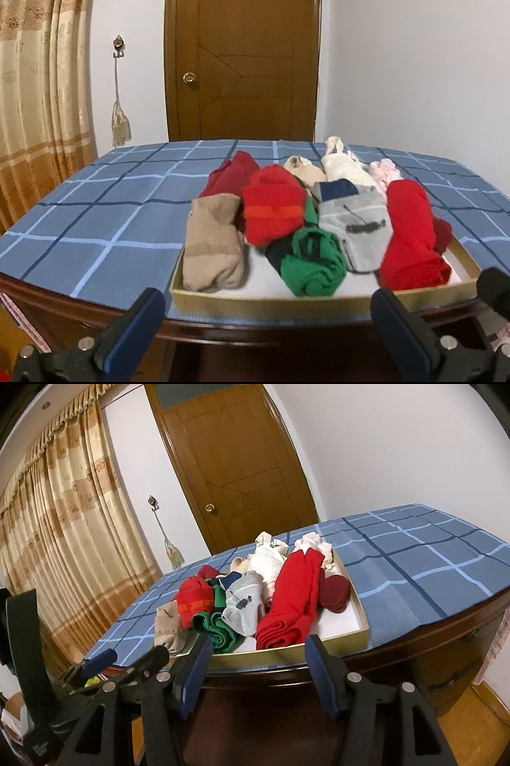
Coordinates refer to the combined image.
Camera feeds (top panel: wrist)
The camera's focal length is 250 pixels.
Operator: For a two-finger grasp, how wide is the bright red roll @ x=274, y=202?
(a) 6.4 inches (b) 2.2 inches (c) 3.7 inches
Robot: (b)
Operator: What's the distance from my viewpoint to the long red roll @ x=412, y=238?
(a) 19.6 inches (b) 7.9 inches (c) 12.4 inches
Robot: (b)
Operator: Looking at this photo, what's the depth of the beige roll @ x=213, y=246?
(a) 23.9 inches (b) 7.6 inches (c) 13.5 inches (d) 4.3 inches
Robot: (b)
